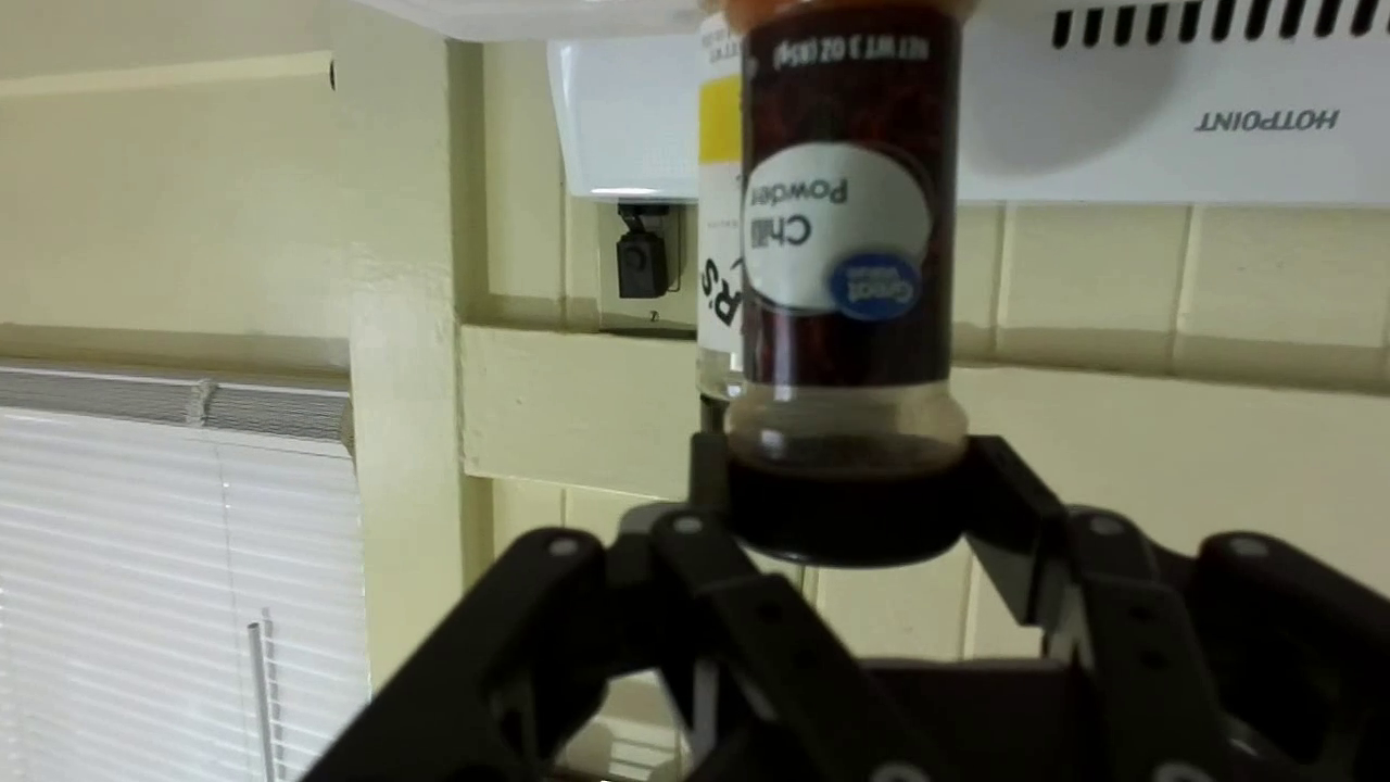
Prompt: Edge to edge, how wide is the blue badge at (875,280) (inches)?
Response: 0.7 inches

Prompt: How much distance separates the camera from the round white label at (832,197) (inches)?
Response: 5.7 inches

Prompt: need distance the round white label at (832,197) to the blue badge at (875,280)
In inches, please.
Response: 0.7 inches

